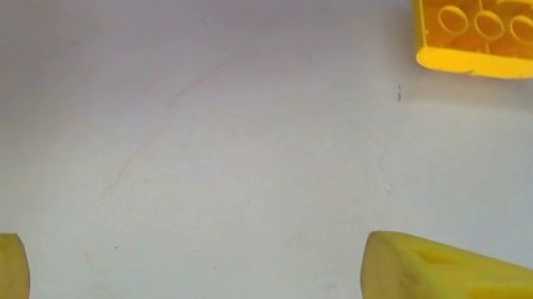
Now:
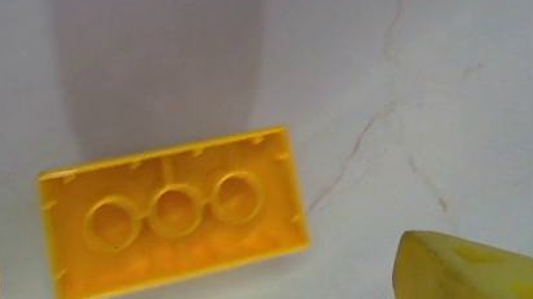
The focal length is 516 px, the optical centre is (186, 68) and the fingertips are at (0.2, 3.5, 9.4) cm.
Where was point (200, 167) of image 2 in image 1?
[501, 8]
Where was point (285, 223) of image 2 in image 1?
out of view
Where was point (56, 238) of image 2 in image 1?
[422, 16]
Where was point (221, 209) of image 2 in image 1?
[514, 33]
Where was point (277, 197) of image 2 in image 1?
out of view
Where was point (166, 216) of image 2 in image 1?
[482, 26]
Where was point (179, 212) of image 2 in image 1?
[489, 27]
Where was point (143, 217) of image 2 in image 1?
[470, 22]
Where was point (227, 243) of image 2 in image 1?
[518, 51]
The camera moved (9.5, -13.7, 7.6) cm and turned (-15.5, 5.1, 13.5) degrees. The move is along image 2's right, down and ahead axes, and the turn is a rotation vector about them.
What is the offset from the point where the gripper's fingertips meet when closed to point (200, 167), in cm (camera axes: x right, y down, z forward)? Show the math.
In image 1: (501, 8)
Lens distortion: small
Corrected for the turn = (501, 8) rotated by (15.5, -5.1, -13.5) degrees = (426, -206)
Parallax in y = -206 - 167 = -373 px
Pixels from centre = -206 - 68 = -274 px
Depth = (focal length × move down - pixels from centre × move ahead) / parallax = (516 × (-13.7) - (-274) × 7.6) / (-373) = (-7069.2 - (-2082.4)) / (-373) = -4986.8 / (-373) = 13.4 cm
Right of the camera = (x - centre x) × depth / focal length = (200 - 186) × 13.4 / 516 = 0.4 cm
Down from the camera = (y - centre y) × depth / focal length = (167 - 68) × 13.4 / 516 = 2.6 cm
Offset = (right, down, depth) - fingertips = (0.4, 2.6, 13.4) - (0.2, 3.5, 9.4) = (0.2, -0.9, 4.0) cm
Between the fingers? no
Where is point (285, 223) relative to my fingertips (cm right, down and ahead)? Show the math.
In image 1: out of view, so can't triangulate
Depth by eye ≈ 13.3 cm
Right of the camera = (x - centre x) × depth / focal length = (285 - 186) × 13.3 / 516 = 2.6 cm
Down from the camera = (y - centre y) × depth / focal length = (223 - 68) × 13.3 / 516 = 4.0 cm
Offset = (right, down, depth) - fingertips = (2.6, 4.0, 13.3) - (0.2, 3.5, 9.4) = (2.4, 0.5, 3.9) cm
Between the fingers? no
